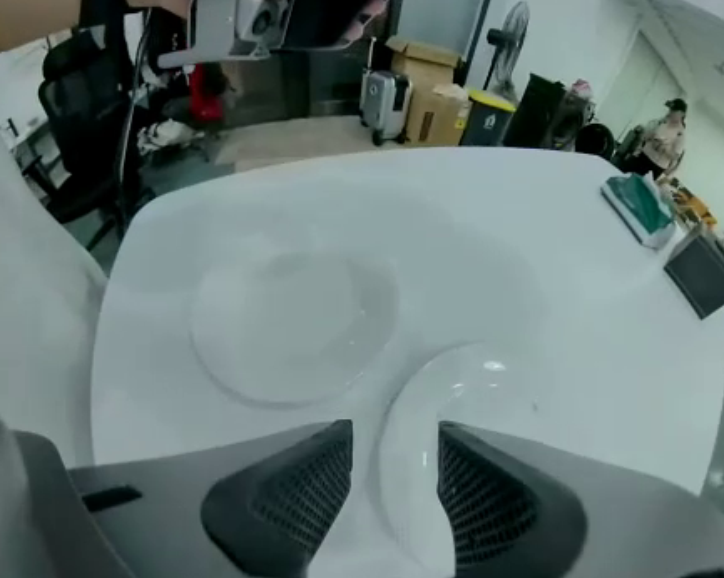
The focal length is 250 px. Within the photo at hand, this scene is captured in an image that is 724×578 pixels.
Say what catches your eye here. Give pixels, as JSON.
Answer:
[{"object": "dark box", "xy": [699, 273]}]

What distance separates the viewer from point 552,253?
253 millimetres

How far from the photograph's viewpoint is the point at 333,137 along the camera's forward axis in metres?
1.82

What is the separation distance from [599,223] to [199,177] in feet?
6.41

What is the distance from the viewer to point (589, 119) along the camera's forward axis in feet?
5.90

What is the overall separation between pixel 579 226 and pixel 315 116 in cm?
242.7

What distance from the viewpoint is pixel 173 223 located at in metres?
0.24

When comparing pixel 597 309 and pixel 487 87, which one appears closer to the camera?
pixel 597 309

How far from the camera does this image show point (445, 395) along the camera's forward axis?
15.6 cm

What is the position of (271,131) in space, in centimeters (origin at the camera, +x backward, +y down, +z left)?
(-184.3, -128.0, 75.8)

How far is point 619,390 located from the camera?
155 mm

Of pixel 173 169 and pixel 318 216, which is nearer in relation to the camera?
pixel 318 216

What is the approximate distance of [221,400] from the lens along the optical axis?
0.486 feet

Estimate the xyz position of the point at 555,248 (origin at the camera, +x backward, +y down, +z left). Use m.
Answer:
(-0.259, -0.054, -0.241)

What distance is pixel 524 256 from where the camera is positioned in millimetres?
243

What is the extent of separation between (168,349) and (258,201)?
0.17 meters

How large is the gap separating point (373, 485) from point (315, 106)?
2626mm

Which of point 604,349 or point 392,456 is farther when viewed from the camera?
point 604,349
